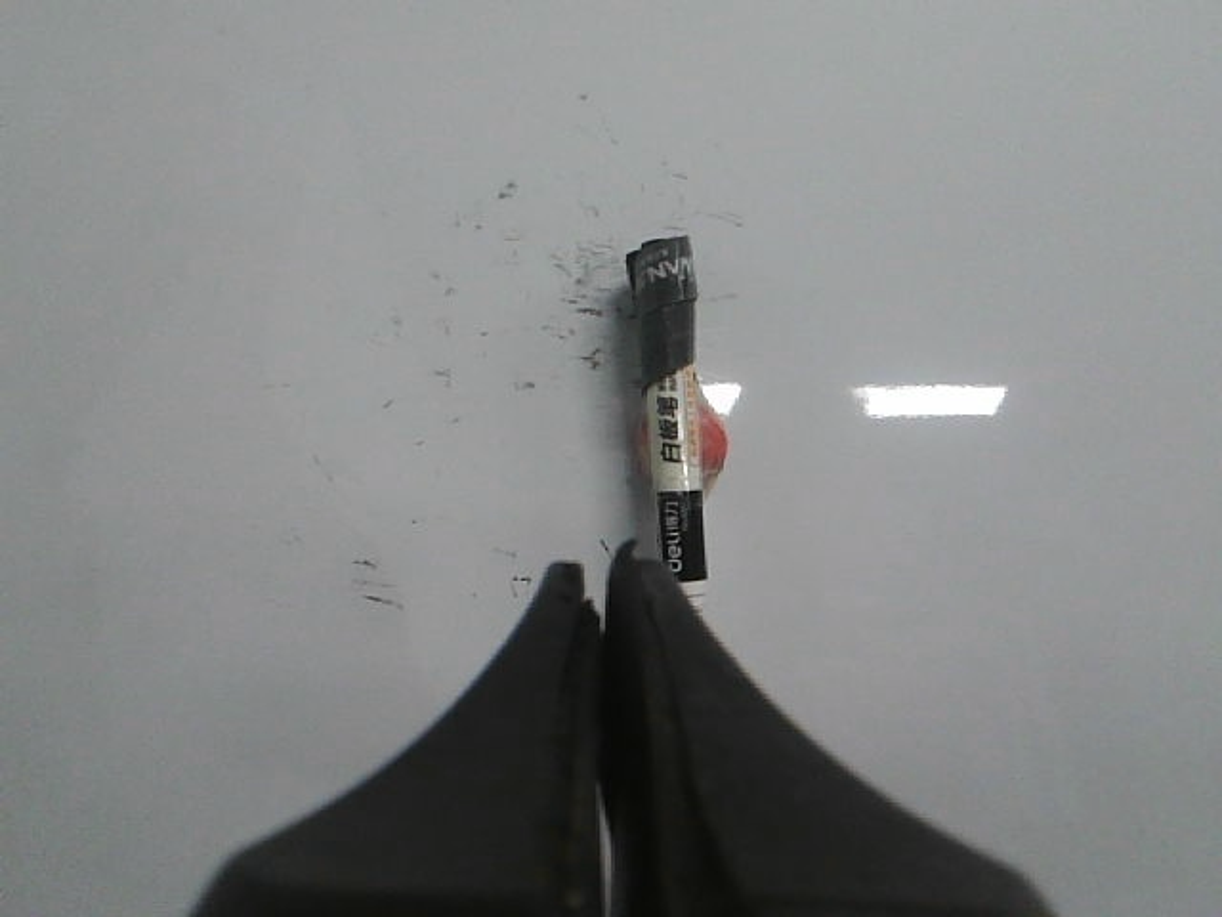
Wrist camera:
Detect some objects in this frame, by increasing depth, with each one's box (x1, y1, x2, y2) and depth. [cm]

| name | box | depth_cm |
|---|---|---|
| black whiteboard marker | [626, 237, 708, 608] | 29.1 |
| red round object | [636, 395, 727, 491] | 30.5 |

